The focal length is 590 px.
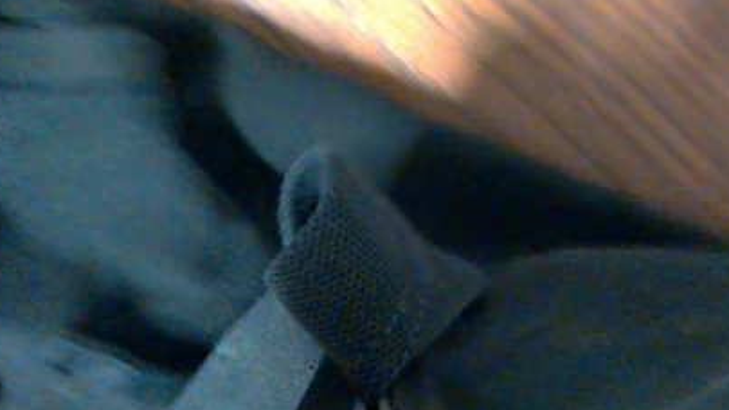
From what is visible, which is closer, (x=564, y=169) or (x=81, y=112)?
(x=81, y=112)

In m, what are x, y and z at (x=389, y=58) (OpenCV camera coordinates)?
(0.007, -0.042, 0.165)

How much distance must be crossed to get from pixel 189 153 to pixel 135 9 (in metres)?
0.04

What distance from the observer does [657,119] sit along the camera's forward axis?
0.17 metres

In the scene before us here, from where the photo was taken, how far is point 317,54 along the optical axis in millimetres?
165

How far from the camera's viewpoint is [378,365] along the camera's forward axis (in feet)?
0.27

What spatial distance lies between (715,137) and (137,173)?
16.4 cm

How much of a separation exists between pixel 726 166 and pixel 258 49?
0.14 metres

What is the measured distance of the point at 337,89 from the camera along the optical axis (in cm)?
16.4

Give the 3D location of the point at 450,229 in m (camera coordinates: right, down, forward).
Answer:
(0.026, 0.007, 0.173)

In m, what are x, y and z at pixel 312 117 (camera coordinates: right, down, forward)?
(-0.015, -0.025, 0.164)

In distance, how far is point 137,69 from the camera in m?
0.15

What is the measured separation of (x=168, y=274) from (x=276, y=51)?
67 millimetres

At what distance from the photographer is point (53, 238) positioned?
153mm

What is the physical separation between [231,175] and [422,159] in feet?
0.18

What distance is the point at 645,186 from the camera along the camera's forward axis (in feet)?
0.57

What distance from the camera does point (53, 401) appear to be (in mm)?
177

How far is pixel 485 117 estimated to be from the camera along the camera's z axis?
16.9cm

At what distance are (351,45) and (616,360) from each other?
0.11m
